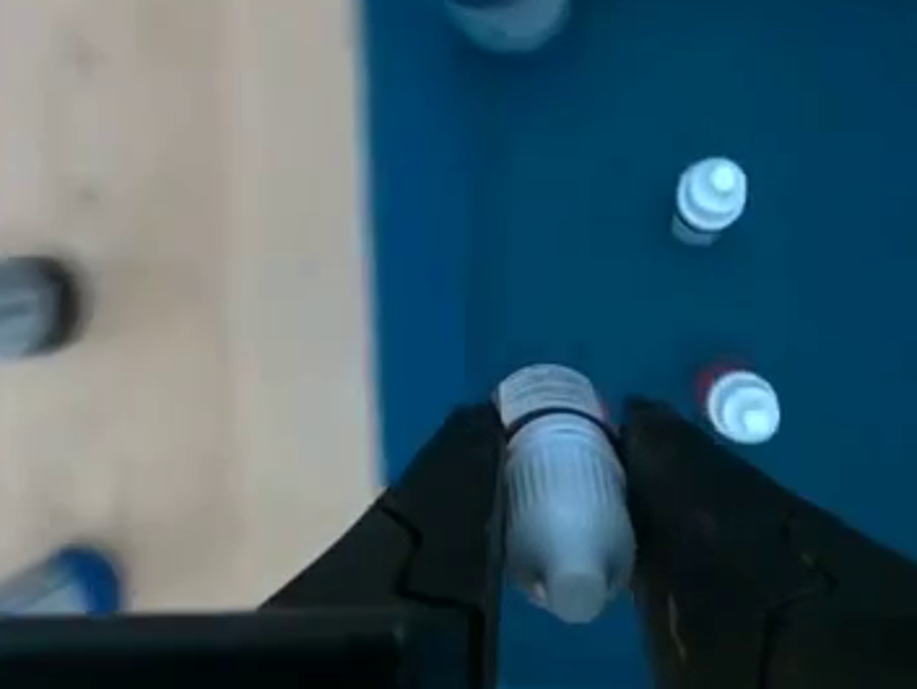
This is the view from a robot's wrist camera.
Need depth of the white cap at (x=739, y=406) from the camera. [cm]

I'd say 22 centimeters.

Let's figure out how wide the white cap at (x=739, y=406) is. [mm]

Close to 18 millimeters.

